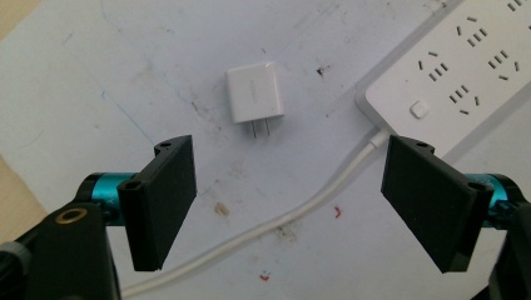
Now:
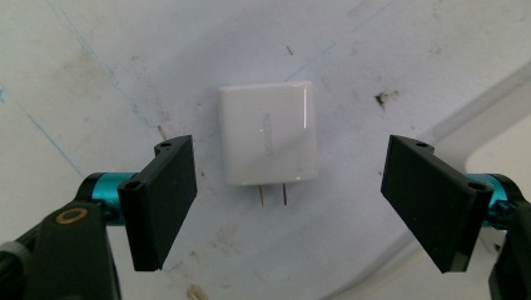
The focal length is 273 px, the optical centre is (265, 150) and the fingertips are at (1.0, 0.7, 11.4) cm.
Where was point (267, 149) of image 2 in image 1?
[254, 99]
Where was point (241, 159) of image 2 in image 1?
[240, 107]
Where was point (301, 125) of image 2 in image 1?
[271, 85]
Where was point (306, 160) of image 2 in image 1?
[276, 103]
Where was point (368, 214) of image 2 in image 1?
[324, 142]
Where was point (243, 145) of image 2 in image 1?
[240, 99]
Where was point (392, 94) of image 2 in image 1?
[326, 68]
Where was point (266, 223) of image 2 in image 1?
[260, 154]
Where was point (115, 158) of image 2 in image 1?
[167, 125]
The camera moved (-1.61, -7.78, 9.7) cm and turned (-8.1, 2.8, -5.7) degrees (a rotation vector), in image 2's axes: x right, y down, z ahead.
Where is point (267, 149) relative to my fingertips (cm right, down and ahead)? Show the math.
Match in image 1: (254, 99)
Lens distortion: small
Without the rotation = (254, 99) rotated by (8.1, -2.8, 5.7) degrees = (247, 56)
Parallax in y = 56 - 149 = -93 px
Pixels from centre = 56 - 150 = -94 px
Depth = (focal length · move down - pixels from centre · move ahead) / parallax = (273 · (-7.78) - (-94) · 9.7) / (-93) = (-2123.94 - (-911.8)) / (-93) = -1212.14 / (-93) = 13.0 cm
Right of the camera = (x - centre x) · depth / focal length = (267 - 265) · 13.0 / 273 = 0.1 cm
Down from the camera = (y - centre y) · depth / focal length = (149 - 150) · 13.0 / 273 = 0.0 cm
Offset = (right, down, depth) - fingertips = (0.1, 0.0, 13.0) - (1.0, 0.7, 11.4) = (-0.9, -0.7, 1.6) cm
Between the fingers? no
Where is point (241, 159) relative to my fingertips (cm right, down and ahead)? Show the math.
Match in image 1: (240, 107)
Lens distortion: small
Without the rotation = (240, 107) rotated by (8.1, -2.8, 5.7) degrees = (232, 63)
Parallax in y = 63 - 159 = -96 px
Pixels from centre = 63 - 150 = -87 px
Depth = (focal length · move down - pixels from centre · move ahead) / parallax = (273 · (-7.78) - (-87) · 9.7) / (-96) = (-2123.94 - (-843.9)) / (-96) = -1280.04 / (-96) = 13.3 cm
Right of the camera = (x - centre x) · depth / focal length = (241 - 265) · 13.3 / 273 = -1.2 cm
Down from the camera = (y - centre y) · depth / focal length = (159 - 150) · 13.3 / 273 = 0.4 cm
Offset = (right, down, depth) - fingertips = (-1.2, 0.4, 13.3) - (1.0, 0.7, 11.4) = (-2.2, -0.3, 1.9) cm
Between the fingers? no
